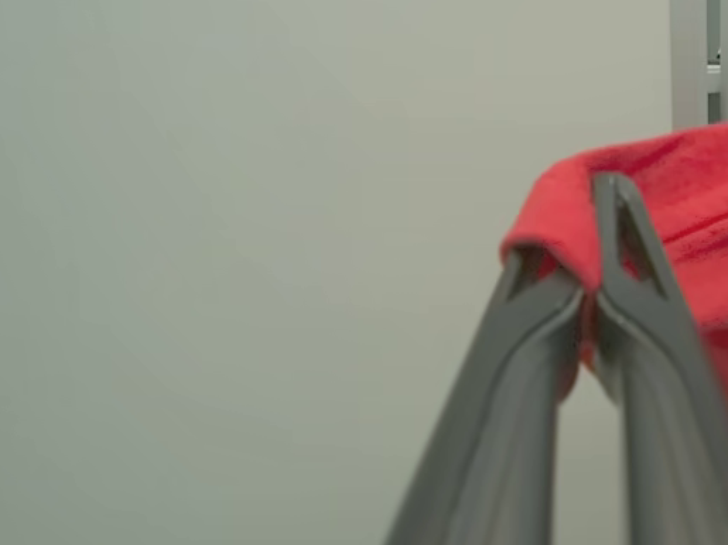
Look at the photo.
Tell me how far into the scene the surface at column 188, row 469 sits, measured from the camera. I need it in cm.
Its depth is about 49.7 cm.

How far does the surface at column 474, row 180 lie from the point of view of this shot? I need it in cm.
I'd say 43.6 cm.

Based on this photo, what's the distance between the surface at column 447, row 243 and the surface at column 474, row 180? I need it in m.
approx 0.044 m

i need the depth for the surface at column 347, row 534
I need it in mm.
The camera is 503 mm from the surface at column 347, row 534.

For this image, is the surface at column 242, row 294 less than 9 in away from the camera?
no

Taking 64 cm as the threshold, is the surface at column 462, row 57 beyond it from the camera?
no

